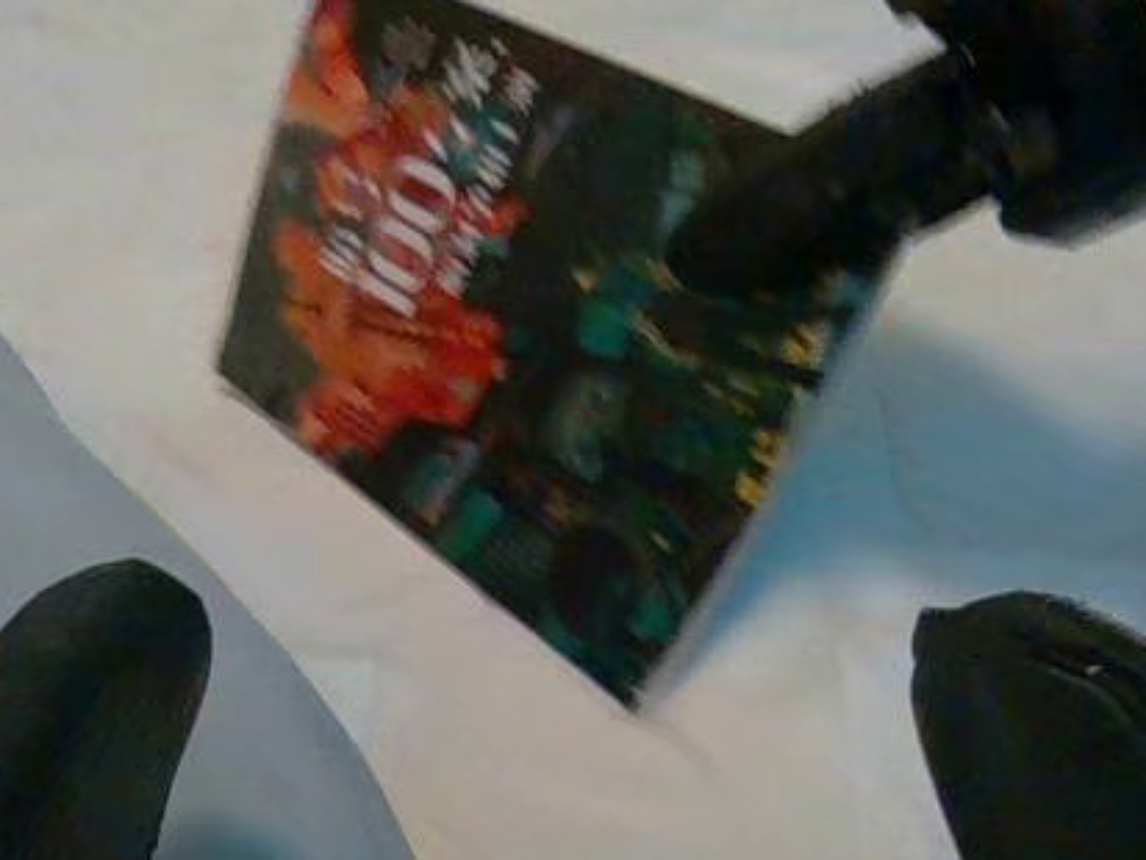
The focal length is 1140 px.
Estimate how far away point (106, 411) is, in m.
0.423
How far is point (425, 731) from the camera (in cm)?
30.7
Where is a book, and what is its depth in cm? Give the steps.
Position in the image: (467, 328)
Endpoints: (396, 518), (631, 74)
Span in pixels = sqrt((631 - 396)**2 + (518 - 74)**2) = 502 px
Real span ~ 14.6 cm
Depth = focal length * real span / span in pixels = 1140 * 14.6 / 502 = 33.2 cm
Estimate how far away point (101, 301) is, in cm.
47.2
